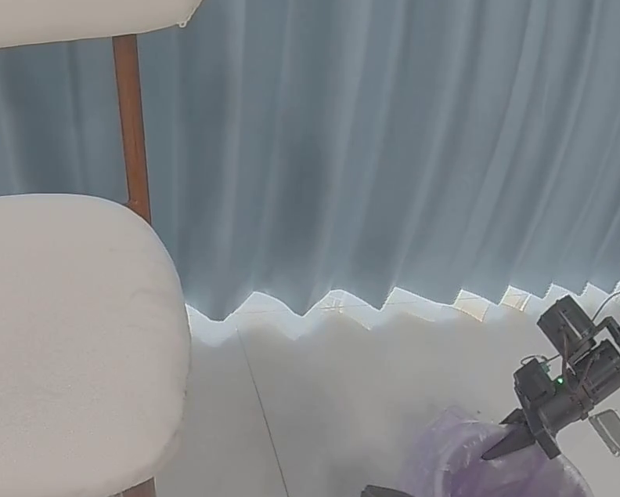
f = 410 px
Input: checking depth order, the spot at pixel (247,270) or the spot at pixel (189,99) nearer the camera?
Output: The spot at pixel (189,99)
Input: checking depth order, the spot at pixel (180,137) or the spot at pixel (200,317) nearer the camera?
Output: The spot at pixel (180,137)
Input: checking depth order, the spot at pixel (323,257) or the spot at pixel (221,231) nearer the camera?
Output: The spot at pixel (221,231)
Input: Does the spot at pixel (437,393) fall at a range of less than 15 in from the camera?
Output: No
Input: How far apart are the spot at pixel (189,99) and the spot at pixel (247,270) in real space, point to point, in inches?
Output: About 15.5 in
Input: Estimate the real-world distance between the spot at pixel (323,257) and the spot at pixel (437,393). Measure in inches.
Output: About 15.2 in
